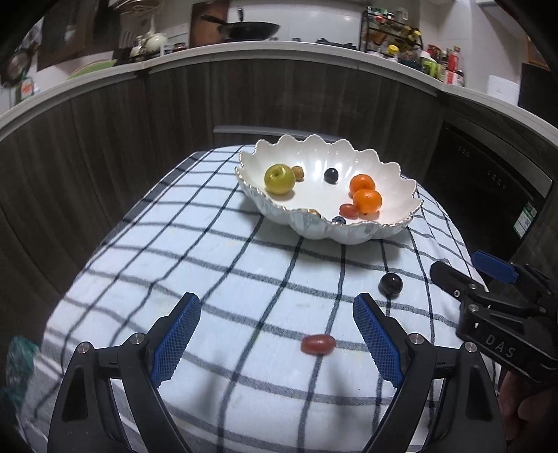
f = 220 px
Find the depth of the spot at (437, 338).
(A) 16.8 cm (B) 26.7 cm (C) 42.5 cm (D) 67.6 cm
A
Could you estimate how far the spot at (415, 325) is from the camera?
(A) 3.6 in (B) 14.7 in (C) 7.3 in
C
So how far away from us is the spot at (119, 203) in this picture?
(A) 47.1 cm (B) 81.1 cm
B
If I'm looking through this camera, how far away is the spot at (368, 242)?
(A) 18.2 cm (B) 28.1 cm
B
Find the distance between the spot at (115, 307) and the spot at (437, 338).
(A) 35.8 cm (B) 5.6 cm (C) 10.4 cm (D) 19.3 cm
A
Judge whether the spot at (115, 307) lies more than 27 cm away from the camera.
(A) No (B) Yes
A
